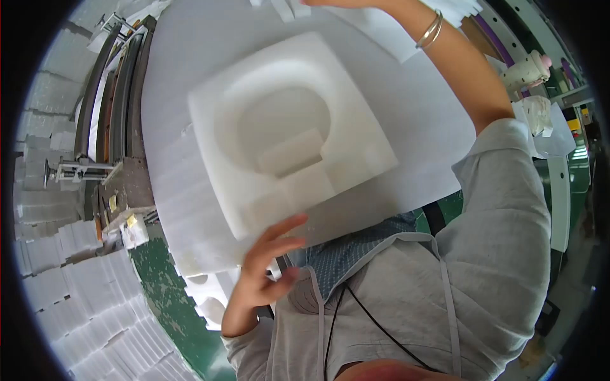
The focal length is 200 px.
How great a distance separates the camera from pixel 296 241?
0.196 m

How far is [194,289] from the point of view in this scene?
0.777 meters

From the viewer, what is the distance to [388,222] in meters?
0.459

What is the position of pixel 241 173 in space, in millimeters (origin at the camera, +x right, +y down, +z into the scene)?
(-94, -31, 254)

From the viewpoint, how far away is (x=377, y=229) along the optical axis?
16.94 inches

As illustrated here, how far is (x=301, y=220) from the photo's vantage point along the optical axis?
0.724 ft

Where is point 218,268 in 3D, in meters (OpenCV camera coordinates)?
(-0.205, 0.159, 0.377)

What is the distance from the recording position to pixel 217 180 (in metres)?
0.257

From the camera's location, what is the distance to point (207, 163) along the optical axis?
0.846 feet

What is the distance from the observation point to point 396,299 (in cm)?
15.6

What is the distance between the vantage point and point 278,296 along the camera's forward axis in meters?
0.207
